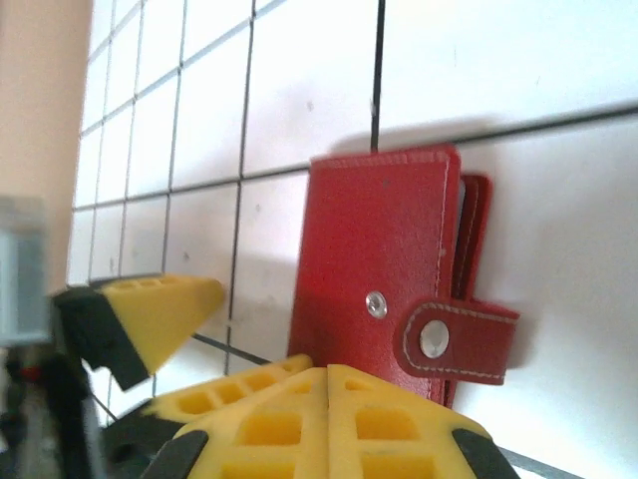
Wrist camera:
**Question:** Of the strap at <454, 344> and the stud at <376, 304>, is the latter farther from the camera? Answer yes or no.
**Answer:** yes

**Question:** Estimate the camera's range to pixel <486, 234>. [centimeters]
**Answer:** roughly 12.8 centimeters

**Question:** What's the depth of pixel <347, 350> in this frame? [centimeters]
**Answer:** roughly 14.4 centimeters

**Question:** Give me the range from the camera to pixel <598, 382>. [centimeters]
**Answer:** roughly 10.4 centimeters

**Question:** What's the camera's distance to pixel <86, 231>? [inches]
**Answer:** roughly 18.6 inches

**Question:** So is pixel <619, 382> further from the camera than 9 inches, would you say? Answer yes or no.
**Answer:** no

